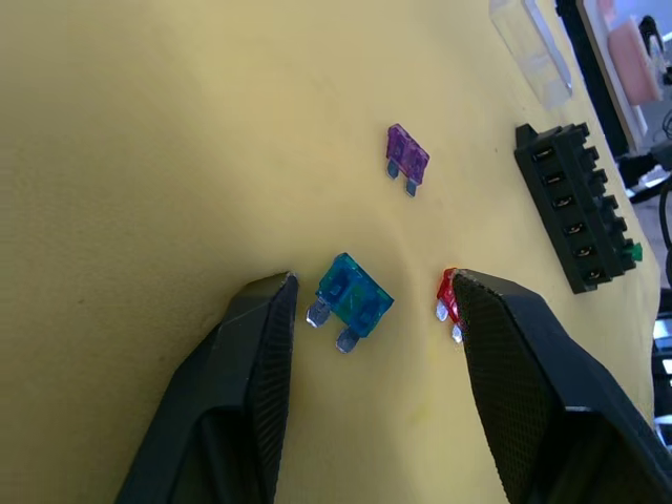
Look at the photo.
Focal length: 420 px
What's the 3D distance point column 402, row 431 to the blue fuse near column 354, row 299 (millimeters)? 37
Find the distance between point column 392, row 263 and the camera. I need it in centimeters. 12.4
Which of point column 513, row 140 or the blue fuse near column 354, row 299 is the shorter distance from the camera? blue fuse near column 354, row 299
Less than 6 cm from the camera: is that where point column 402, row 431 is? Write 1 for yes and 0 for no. 0
